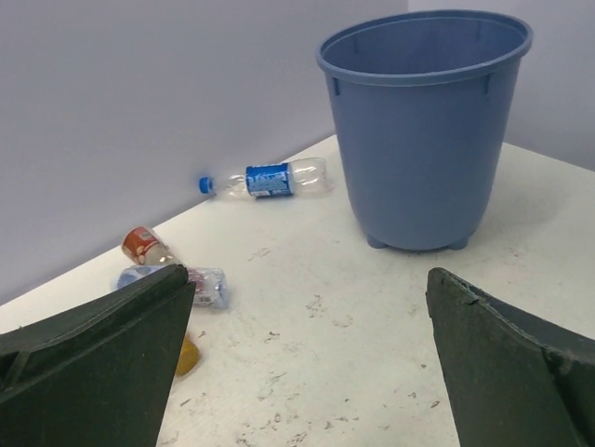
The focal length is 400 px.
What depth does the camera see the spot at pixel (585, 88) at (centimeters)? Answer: ~64.8 centimeters
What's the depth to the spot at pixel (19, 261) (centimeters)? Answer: ~64.3 centimeters
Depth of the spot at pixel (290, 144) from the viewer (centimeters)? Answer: ~85.1 centimeters
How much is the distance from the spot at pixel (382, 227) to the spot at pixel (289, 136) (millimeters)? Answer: ~367 millimeters
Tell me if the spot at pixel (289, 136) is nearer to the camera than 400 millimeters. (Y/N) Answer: N
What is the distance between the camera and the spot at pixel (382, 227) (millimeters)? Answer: ~552 millimeters
